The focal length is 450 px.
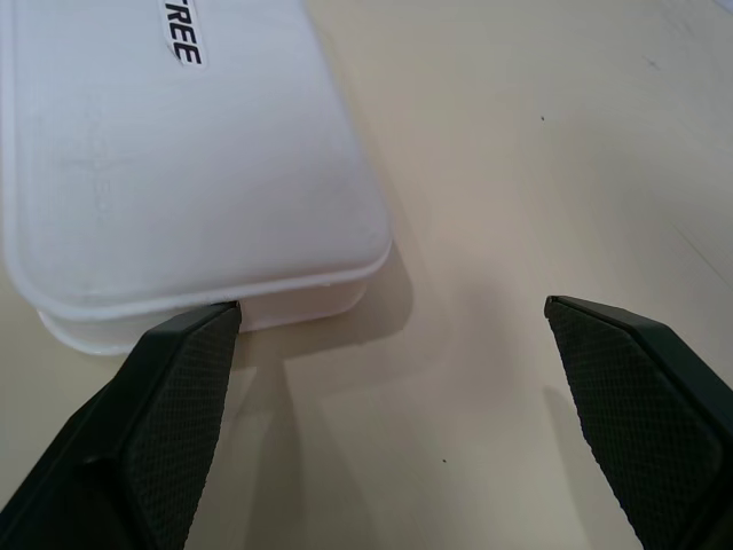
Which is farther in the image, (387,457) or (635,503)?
(387,457)

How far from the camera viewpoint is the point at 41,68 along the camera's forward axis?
0.340 feet

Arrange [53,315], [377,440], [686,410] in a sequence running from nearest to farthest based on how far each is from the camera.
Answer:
[686,410] → [53,315] → [377,440]

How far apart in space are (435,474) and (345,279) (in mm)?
52

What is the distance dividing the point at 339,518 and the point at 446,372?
0.149ft

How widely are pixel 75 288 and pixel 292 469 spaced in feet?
0.193

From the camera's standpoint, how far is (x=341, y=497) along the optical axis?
0.328 feet

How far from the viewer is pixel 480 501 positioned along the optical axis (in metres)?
0.104

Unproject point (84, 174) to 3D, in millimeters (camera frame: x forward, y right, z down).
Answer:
(93, -58, -21)

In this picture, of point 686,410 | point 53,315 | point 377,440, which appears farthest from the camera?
point 377,440

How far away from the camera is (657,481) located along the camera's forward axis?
0.215ft

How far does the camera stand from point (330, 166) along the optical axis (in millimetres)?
112

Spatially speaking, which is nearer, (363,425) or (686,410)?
(686,410)

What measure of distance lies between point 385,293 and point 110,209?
0.241 ft

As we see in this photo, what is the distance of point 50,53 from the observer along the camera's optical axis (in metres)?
0.106

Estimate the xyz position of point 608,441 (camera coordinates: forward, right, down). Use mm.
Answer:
(78, 44, 29)

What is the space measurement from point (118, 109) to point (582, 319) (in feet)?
0.363

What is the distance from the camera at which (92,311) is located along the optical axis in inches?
3.29

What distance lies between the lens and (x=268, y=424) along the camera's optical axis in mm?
105

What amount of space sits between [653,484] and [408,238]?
0.093 metres

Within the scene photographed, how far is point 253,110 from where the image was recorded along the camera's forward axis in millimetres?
114

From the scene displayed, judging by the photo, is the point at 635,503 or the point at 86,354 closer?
the point at 635,503

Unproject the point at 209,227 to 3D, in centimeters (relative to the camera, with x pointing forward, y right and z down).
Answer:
(9.5, -3.2, -1.0)
